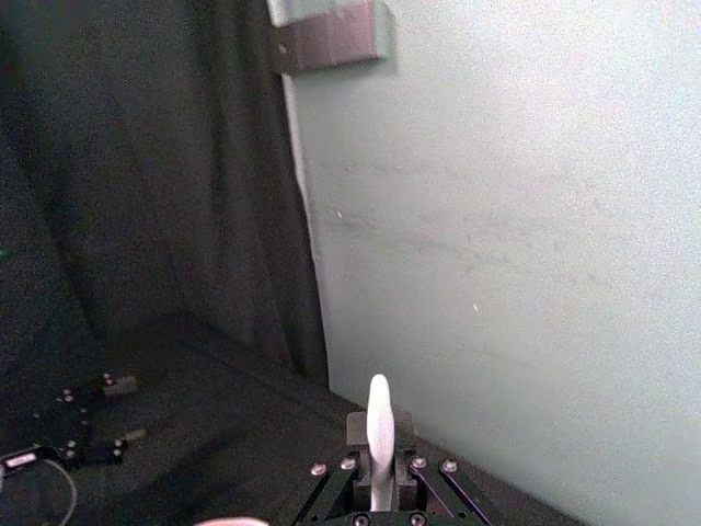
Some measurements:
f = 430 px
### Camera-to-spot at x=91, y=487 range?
52.4 cm

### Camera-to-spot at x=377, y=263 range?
92.6 cm

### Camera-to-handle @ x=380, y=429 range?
14.5 cm

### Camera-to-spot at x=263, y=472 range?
52.5 cm

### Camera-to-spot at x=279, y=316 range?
107.9 cm

